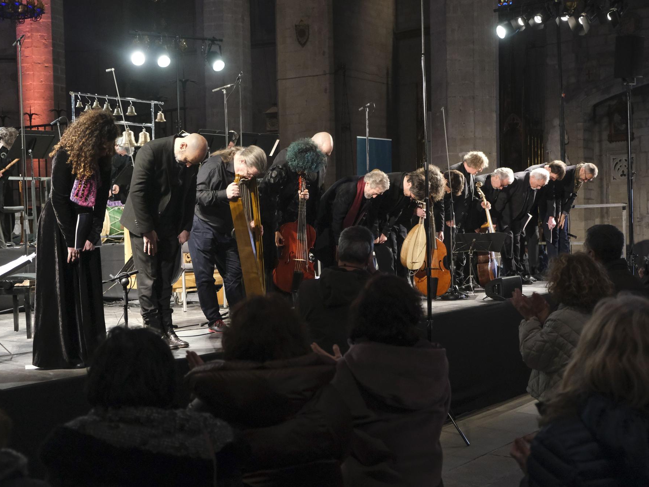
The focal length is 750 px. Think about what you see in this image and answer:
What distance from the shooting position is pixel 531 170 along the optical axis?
31.8ft

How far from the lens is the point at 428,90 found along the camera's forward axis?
61.7 feet

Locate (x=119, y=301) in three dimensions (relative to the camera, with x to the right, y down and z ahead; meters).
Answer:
(-2.37, 0.67, 8.75)

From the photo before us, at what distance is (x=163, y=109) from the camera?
66.9 ft

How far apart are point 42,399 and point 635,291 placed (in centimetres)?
306

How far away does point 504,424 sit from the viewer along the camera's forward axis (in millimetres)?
5401

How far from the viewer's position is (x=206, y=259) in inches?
236

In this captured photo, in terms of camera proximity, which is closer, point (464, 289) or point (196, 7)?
point (464, 289)

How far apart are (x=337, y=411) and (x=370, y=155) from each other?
38.6 feet

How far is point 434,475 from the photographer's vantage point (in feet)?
9.02

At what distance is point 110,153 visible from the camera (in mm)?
4603

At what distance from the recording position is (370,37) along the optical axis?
1729 cm

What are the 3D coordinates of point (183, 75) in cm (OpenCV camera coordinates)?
(-319, -382, 1708)

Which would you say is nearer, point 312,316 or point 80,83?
point 312,316

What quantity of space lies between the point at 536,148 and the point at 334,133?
5.02 meters

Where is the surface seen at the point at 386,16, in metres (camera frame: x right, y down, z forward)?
(1.50, -5.45, 18.05)

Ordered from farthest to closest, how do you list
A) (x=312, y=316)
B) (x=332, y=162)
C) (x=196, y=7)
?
(x=196, y=7) > (x=332, y=162) > (x=312, y=316)

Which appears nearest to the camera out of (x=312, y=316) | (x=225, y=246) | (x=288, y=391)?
(x=288, y=391)

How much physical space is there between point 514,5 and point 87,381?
11.1m

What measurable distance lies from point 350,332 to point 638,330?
1220 mm

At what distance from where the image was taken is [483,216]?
936 cm

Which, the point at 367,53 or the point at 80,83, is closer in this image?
the point at 367,53

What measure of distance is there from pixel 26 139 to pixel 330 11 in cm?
712
